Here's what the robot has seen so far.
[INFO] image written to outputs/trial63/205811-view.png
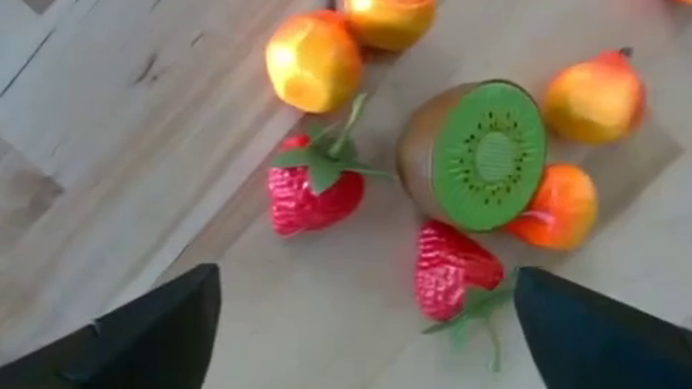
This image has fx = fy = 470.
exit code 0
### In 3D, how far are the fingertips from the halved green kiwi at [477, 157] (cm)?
Around 6.1 cm.

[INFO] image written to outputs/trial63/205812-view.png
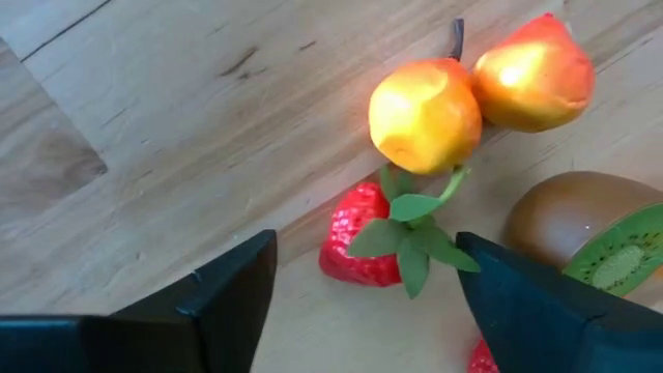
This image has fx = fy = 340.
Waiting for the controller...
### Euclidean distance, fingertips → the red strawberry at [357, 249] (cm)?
Around 1.6 cm.

